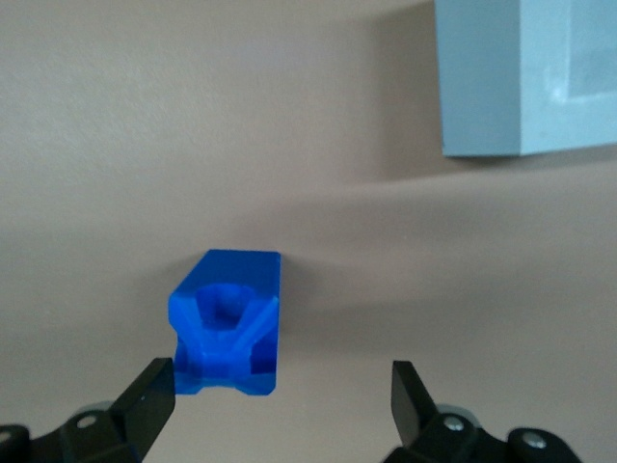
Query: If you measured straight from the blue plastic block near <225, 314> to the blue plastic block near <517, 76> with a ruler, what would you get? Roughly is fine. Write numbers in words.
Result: one hundred fifty-five millimetres
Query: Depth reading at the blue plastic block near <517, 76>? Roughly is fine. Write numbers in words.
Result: one hundred forty-eight millimetres
